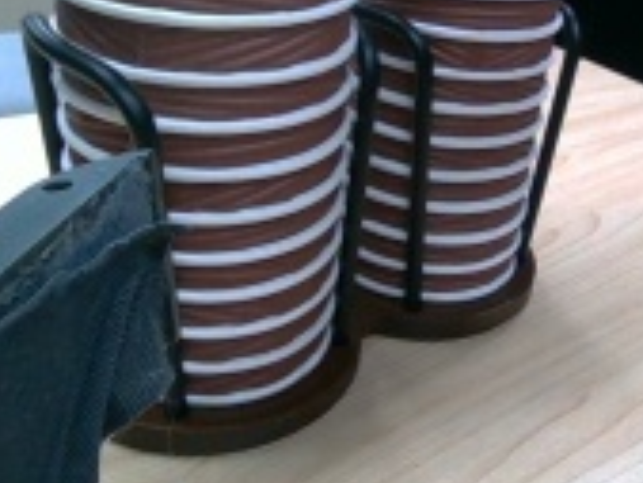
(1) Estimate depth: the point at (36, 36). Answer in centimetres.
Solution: 23.7
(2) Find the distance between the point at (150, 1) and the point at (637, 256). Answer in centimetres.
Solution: 28.1
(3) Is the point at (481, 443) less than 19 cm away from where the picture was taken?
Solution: no
